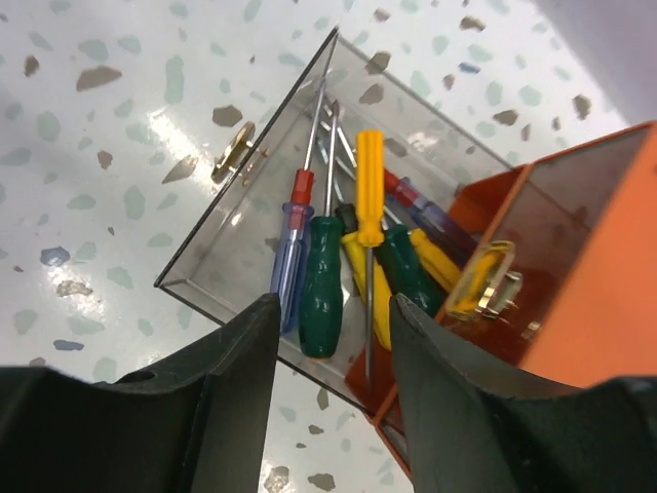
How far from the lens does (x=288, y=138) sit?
270 mm

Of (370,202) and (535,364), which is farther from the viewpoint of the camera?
(370,202)

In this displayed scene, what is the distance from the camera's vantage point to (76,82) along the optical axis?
244 mm

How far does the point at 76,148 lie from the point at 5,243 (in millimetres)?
69

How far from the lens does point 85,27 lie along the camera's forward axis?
0.805 feet

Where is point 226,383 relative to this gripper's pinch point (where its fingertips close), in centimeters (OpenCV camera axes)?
(-2.0, 0.8, -7.0)

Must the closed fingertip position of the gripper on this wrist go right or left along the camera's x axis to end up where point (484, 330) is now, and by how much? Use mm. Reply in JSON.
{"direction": "right", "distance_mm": 62}

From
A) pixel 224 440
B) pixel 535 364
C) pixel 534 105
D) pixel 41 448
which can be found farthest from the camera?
pixel 534 105

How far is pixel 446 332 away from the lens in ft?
0.341

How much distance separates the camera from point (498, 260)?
16.3 centimetres

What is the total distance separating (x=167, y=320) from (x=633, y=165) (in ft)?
0.824

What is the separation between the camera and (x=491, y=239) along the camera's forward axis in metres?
0.208

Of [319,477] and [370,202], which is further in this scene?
[319,477]

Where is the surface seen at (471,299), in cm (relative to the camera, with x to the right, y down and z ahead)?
(5.4, 1.9, 16.2)

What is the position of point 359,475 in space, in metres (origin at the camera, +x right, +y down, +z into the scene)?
(0.016, 0.153, 0.276)

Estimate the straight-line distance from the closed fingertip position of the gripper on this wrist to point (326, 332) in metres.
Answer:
0.096

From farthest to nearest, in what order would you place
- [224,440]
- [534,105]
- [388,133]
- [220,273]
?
[534,105] > [388,133] > [220,273] > [224,440]

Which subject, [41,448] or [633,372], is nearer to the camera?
[41,448]

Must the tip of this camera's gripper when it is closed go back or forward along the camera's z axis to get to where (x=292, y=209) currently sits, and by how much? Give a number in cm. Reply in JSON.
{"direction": "forward", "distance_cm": 9.8}

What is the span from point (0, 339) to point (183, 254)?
11.4cm

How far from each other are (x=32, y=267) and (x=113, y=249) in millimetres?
46

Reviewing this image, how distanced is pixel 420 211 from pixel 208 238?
0.137 metres

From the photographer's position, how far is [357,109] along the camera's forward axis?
0.280 meters

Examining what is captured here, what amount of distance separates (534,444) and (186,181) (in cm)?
25.0

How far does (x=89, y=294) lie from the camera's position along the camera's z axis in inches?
9.59

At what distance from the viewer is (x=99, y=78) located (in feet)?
0.808

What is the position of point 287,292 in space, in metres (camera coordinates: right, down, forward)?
(-0.030, 0.024, 0.245)
